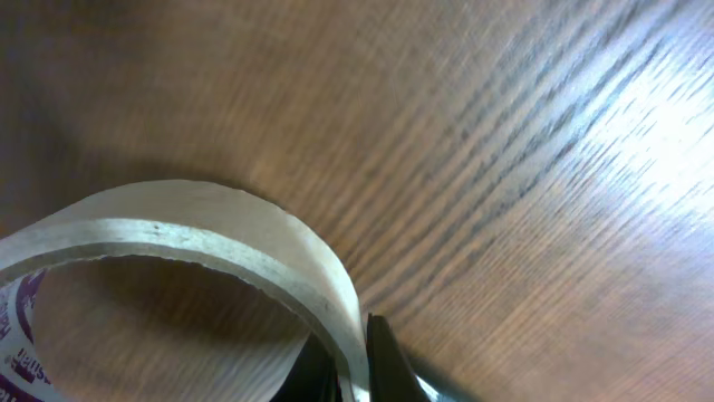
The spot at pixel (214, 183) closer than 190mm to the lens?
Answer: yes
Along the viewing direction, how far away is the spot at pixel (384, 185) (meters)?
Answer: 0.094m
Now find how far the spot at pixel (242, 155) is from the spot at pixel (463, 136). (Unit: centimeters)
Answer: 5.5cm
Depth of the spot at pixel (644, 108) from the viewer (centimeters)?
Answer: 8.5cm
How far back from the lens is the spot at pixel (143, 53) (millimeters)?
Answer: 83mm
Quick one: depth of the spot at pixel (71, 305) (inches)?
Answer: 4.4in
